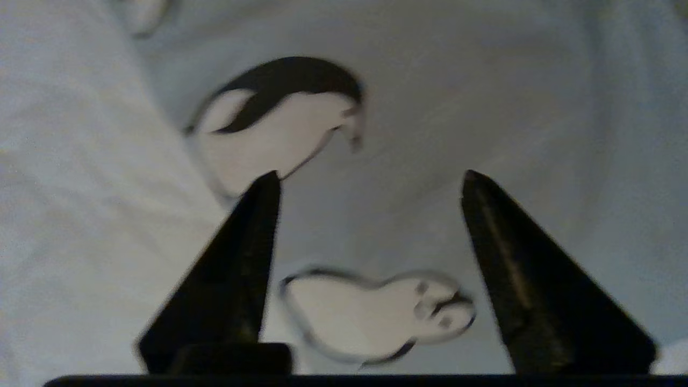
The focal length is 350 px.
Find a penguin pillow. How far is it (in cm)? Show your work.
Location: (269, 120)
Endpoints: (256, 67), (299, 166)
Apparent size = sqrt((299 - 256)**2 + (166 - 67)**2) = 108 px
Actual size ~ 5.4 cm
Depth = focal length * actual size / apparent size = 350 * 5.4 / 108 = 17.5 cm
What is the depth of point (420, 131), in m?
0.15
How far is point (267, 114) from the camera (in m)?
0.18
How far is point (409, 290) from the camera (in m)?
0.18
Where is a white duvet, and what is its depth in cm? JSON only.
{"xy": [529, 90], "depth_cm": 14.3}
